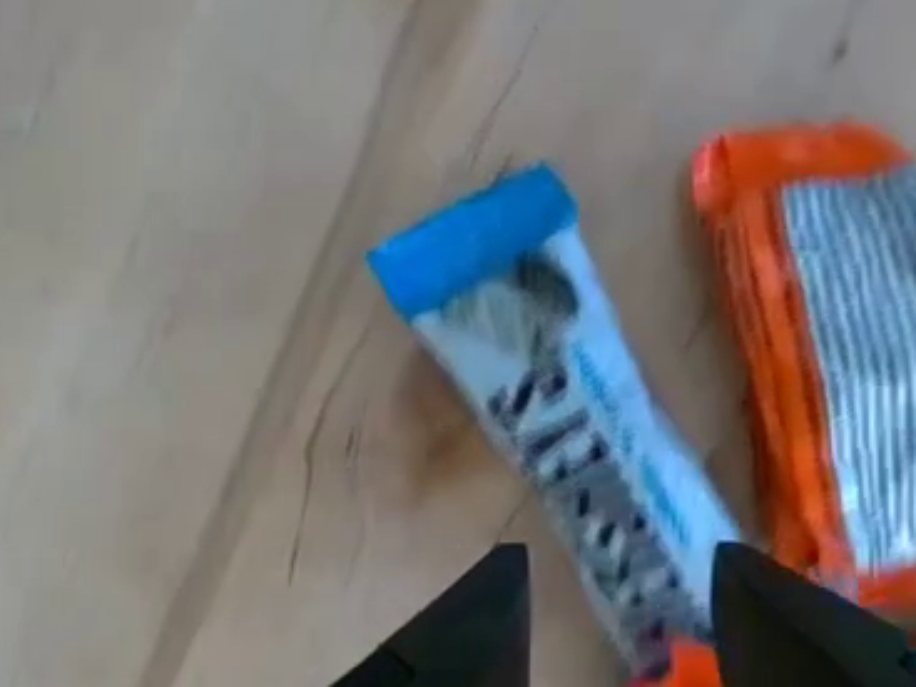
Where does the blue-white bar at column 553, row 411 sit, left or right, with respect to the gripper? Reply in plain English.
=> Relative to the gripper, the blue-white bar at column 553, row 411 is on the left.
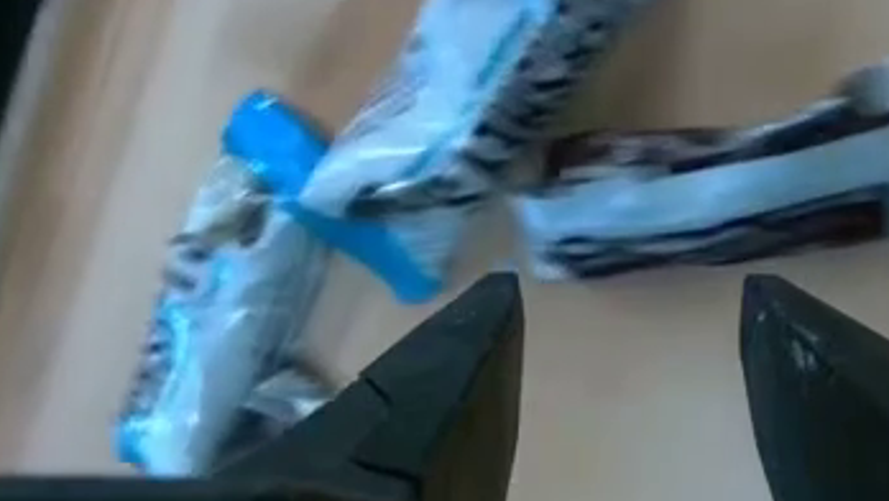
Where does the dark brown bar at column 726, row 190 sit, left or right, with respect to the gripper? Reply in plain English.
=> Relative to the gripper, the dark brown bar at column 726, row 190 is on the right.
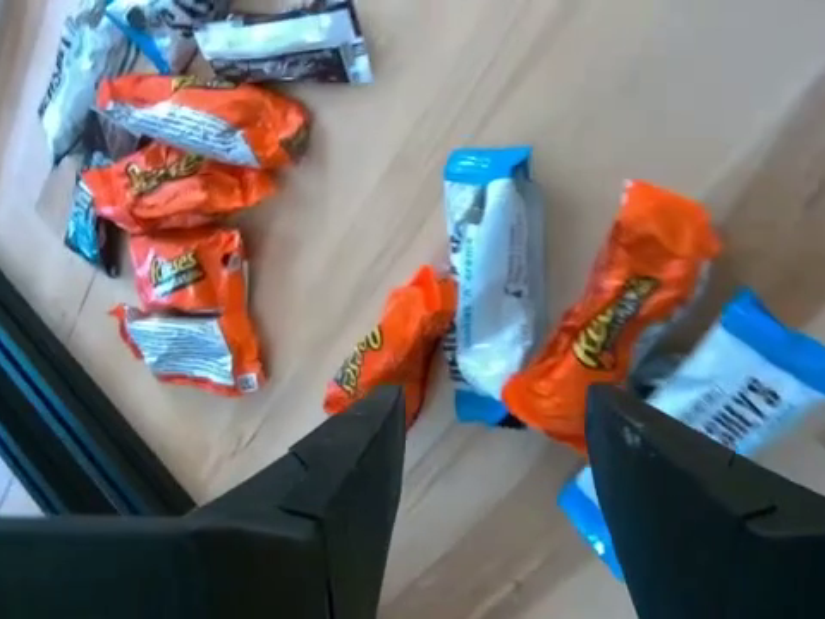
Where does the orange-wrapped bar at column 602, row 327 sit, left or right, with respect to the gripper? Reply in plain English.
=> Relative to the gripper, the orange-wrapped bar at column 602, row 327 is on the right.
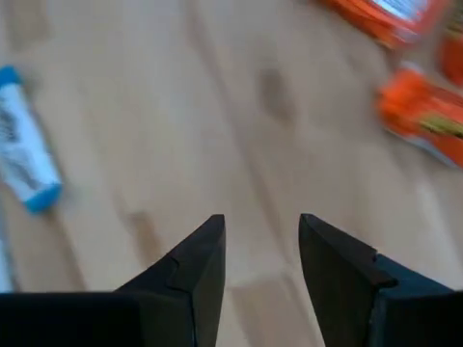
Where does the orange-red bars at column 449, row 120 sit, left or right, with respect to the gripper? Reply in plain English.
=> Relative to the gripper, the orange-red bars at column 449, row 120 is on the right.
